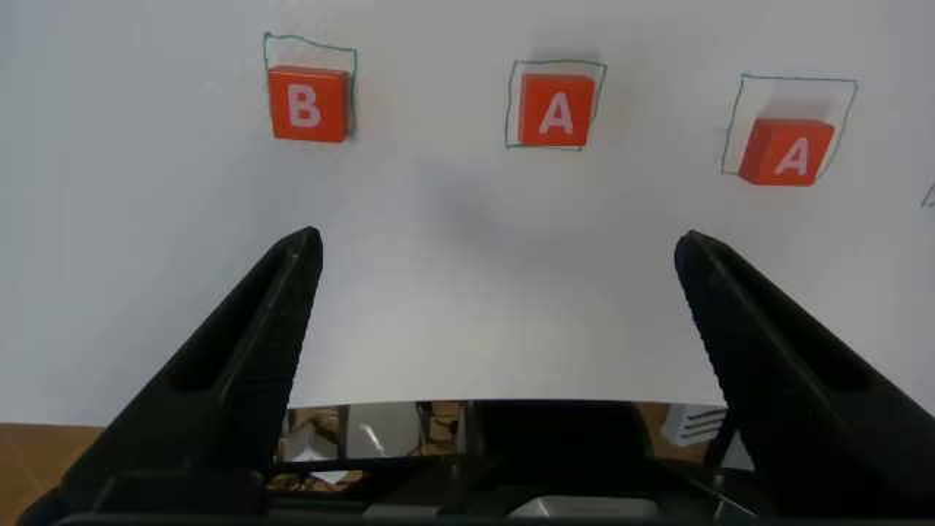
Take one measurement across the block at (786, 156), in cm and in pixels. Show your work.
Real size ≈ 3.1 cm
Edge pixels: (785, 184), (788, 120)
Size in the image = √((788 − 785)² + (184 − 120)²) = 64 px
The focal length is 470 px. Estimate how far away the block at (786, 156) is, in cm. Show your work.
Distance = focal length × real size ÷ size in the image = 470 × 3.1 ÷ 64 = 22.8 cm
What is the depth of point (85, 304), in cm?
26.0
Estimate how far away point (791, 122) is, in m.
0.22
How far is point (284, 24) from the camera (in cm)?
19.8
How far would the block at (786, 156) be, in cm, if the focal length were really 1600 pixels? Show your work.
Distance = focal length × real size ÷ size in the image = 1600 × 3.1 ÷ 64 = 77.5 cm
